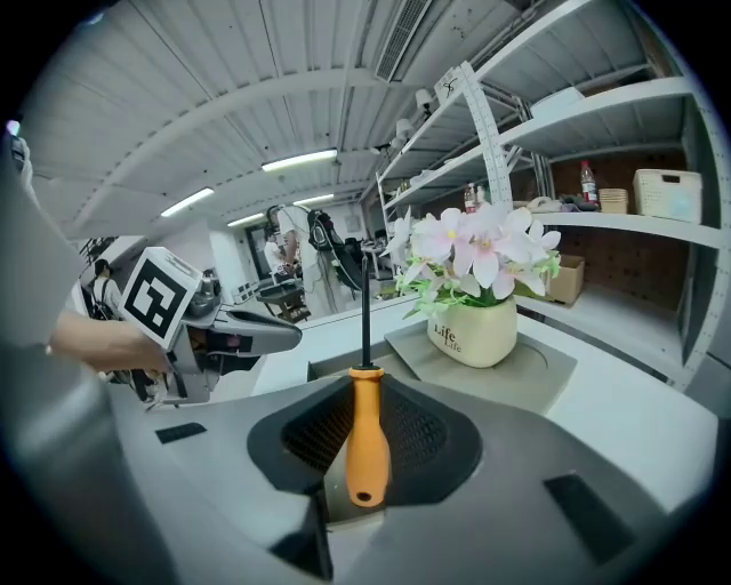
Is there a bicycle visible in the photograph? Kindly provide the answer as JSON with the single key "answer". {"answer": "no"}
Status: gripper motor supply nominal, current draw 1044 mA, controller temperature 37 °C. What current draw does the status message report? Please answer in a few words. 1044 mA
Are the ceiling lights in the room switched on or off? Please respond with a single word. On
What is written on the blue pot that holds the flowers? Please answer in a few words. The pot is cream, reading "Life Life".
Find the distance between point (281,342) and the screwdriver @ (367,440). Reply in plain English. The screwdriver @ (367,440) lies at a distance from point (281,342) of about 14 centimeters.
